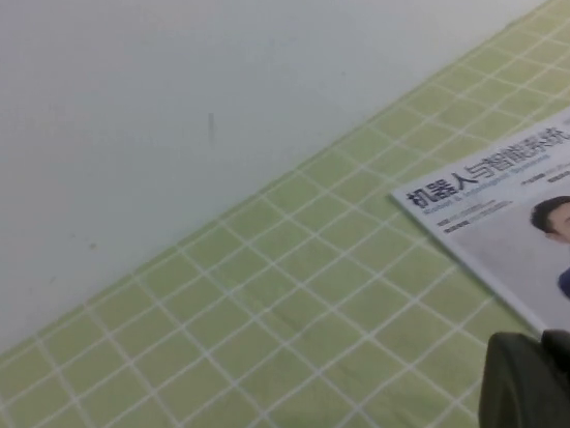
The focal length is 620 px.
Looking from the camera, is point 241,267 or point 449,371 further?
point 241,267

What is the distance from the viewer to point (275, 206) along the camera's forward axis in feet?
2.063

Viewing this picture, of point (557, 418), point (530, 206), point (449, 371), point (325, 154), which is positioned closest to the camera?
point (557, 418)

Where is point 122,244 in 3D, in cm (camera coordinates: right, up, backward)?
(-15.2, -2.8, -58.7)

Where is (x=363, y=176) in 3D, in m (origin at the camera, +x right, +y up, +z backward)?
(0.079, 0.037, -0.626)

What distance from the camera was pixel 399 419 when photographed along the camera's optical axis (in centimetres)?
41.4

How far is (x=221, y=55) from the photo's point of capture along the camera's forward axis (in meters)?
0.552

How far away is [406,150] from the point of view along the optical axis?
639 mm

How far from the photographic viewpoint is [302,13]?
22.93 inches

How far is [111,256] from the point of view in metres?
0.587

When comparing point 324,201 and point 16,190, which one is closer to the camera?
point 16,190

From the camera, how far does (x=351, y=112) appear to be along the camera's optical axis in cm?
67.9

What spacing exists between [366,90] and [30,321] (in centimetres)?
40.8

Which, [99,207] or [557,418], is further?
[99,207]

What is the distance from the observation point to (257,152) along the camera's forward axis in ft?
2.062

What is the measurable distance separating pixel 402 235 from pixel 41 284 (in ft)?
1.056

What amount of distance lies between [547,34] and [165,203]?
486 mm

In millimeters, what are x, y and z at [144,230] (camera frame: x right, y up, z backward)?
(-134, -16, -595)

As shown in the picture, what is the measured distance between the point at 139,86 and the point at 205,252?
0.172 m

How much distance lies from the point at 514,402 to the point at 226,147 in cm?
53.0

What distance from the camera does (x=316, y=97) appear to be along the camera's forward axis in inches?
25.20

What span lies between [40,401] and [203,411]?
148 mm

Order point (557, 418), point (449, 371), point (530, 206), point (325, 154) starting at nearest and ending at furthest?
point (557, 418)
point (449, 371)
point (530, 206)
point (325, 154)
